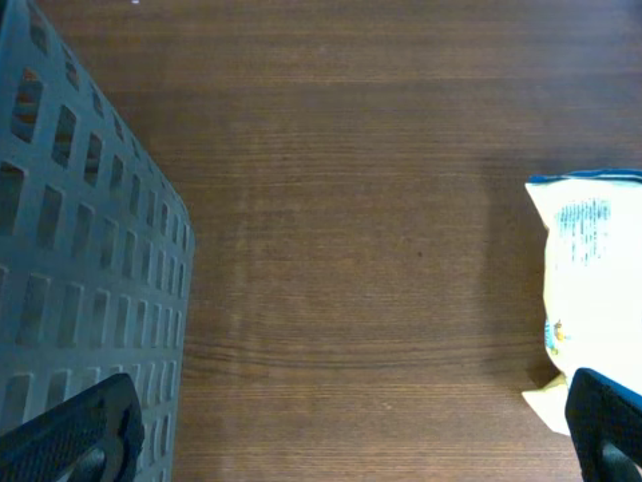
Question: Work out how far the spot at pixel <510, 317> is from the camera's viewpoint. I need it in cm. Format: JSON
Answer: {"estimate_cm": 35.5}

Question: distance the spot at pixel <365, 216> and the spot at pixel <262, 87>
I need it in cm. Format: JSON
Answer: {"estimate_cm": 16.9}

Question: Would you say the spot at pixel <368, 40> is behind the spot at pixel <294, 407>, depth-wise, from the camera's view? Format: JSON
Answer: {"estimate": true}

Question: Is the spot at pixel <290, 225> at less than 95cm from the camera? Format: JSON
Answer: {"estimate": true}

Question: Tell me the distance from the viewpoint to the spot at pixel <586, 146>. I need it in cm. Format: JSON
Answer: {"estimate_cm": 38.4}

